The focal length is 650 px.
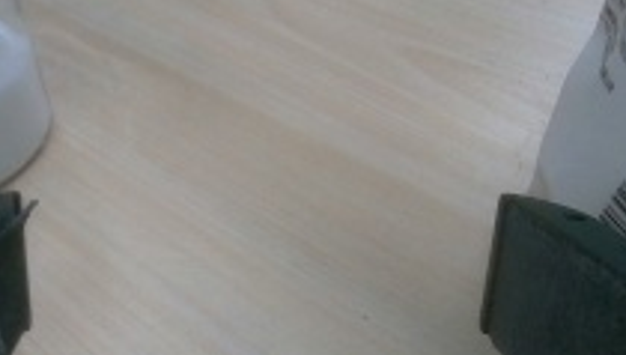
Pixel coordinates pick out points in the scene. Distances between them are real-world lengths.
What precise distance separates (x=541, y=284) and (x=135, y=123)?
0.533 ft

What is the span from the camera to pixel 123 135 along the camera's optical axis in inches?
8.64

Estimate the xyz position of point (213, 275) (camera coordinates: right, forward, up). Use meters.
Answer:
(-0.028, 0.179, -0.027)

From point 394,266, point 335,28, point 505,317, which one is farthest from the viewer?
point 335,28

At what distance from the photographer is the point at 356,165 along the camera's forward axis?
0.212m

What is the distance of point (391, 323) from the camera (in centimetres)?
17.1

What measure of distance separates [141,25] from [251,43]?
0.167 ft

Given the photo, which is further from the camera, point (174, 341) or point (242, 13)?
point (242, 13)

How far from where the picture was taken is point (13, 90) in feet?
0.612

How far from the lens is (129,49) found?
25.8 centimetres

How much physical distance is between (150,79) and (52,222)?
0.249 ft

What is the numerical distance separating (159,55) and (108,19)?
40mm

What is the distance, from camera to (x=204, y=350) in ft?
0.533

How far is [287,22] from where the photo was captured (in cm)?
27.3

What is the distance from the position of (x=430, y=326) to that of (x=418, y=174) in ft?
0.180

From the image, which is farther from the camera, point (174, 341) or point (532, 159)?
point (532, 159)

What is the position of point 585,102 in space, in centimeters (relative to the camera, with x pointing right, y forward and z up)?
(6.2, 16.4, 1.7)

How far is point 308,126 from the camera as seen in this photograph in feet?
0.739

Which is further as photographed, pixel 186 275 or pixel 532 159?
pixel 532 159

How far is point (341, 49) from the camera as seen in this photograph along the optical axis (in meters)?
0.259

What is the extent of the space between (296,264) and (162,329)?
1.63 inches

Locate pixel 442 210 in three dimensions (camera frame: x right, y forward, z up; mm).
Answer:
(37, 200, -10)

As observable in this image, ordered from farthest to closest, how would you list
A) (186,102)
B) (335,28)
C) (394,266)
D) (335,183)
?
(335,28)
(186,102)
(335,183)
(394,266)
